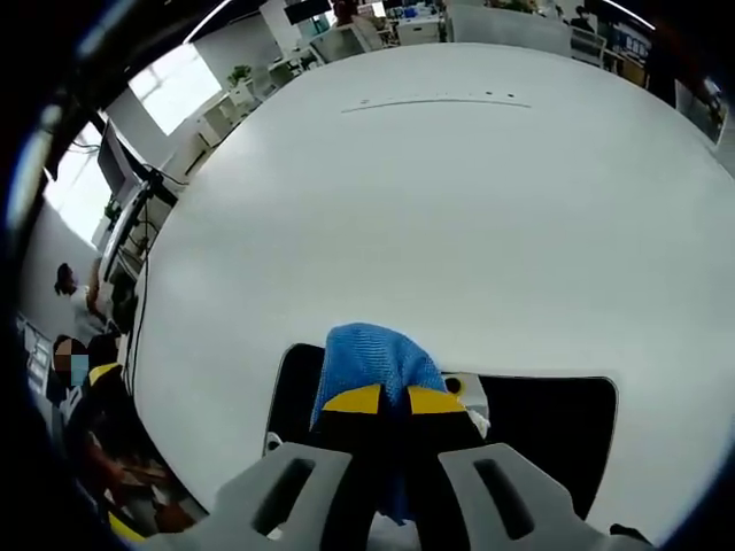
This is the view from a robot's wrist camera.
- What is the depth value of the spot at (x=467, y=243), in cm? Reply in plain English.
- The depth of the spot at (x=467, y=243) is 16.2 cm.
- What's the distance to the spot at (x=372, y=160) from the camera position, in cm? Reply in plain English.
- The spot at (x=372, y=160) sits 23.4 cm from the camera.
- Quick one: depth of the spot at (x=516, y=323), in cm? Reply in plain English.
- The distance between the camera and the spot at (x=516, y=323) comes out to 12.9 cm.
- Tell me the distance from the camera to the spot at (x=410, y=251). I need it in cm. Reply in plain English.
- The distance between the camera and the spot at (x=410, y=251) comes out to 17.2 cm.
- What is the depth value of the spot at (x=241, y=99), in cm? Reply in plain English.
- The distance between the camera and the spot at (x=241, y=99) comes out to 235.6 cm.
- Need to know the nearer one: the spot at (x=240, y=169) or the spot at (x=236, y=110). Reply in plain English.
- In this photo, of the spot at (x=240, y=169) and the spot at (x=236, y=110), the one closer to the camera is the spot at (x=240, y=169).
